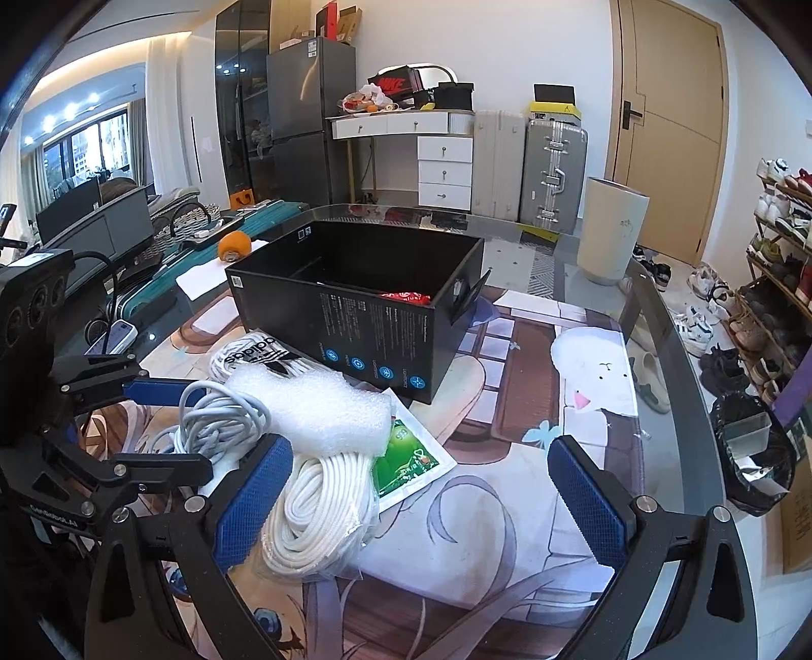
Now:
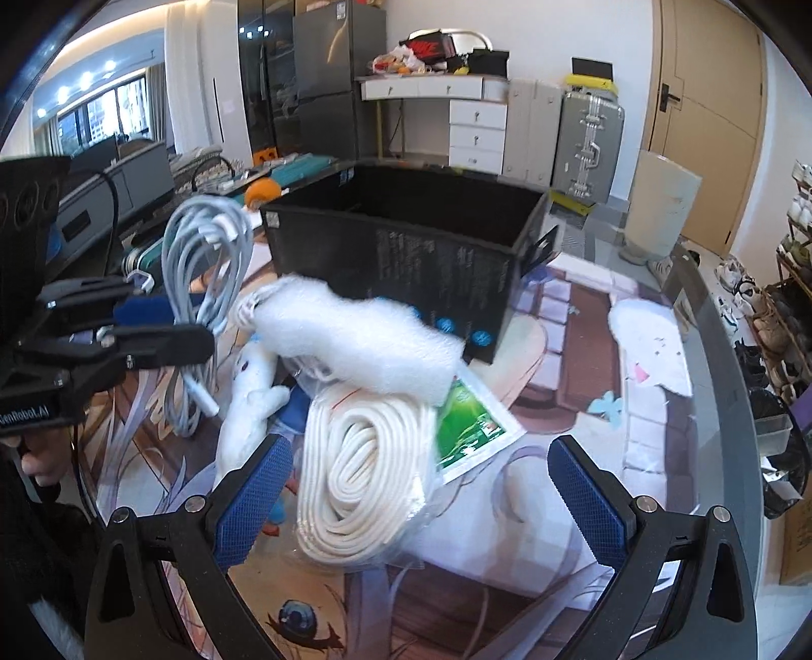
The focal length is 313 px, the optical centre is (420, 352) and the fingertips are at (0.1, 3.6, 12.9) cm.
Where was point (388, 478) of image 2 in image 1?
[331, 504]
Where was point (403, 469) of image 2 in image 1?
[342, 497]
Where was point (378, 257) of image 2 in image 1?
[324, 316]
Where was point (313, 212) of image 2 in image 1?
[270, 276]
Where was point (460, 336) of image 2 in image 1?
[392, 389]
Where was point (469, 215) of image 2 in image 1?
[414, 265]
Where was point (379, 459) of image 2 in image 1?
[323, 489]
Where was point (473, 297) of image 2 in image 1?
[404, 348]
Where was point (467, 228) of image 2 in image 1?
[406, 279]
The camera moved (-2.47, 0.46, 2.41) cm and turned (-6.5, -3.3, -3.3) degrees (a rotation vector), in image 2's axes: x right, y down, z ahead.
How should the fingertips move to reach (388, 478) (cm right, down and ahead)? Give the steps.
Same point in image 1: (331, 504)
Lens distortion: too large to triangulate
Estimated depth: about 10.9 cm
Right of the camera: about -1.2 cm
Down from the camera: about 4.7 cm
Offset = (right, down, depth) - fingertips = (-1.2, 4.7, 10.9) - (0.1, 3.6, 12.9) = (-1.3, 1.1, -2.0) cm
Would the fingertips close on that exact spot? yes
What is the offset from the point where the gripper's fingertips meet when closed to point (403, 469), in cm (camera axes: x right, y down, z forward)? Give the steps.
Same point in image 1: (342, 497)
Lens distortion: too large to triangulate
Estimated depth: about 11.2 cm
Right of the camera: about -0.7 cm
Down from the camera: about 4.4 cm
Offset = (right, down, depth) - fingertips = (-0.7, 4.4, 11.2) - (0.1, 3.6, 12.9) = (-0.8, 0.8, -1.7) cm
Would the fingertips close on that exact spot? yes
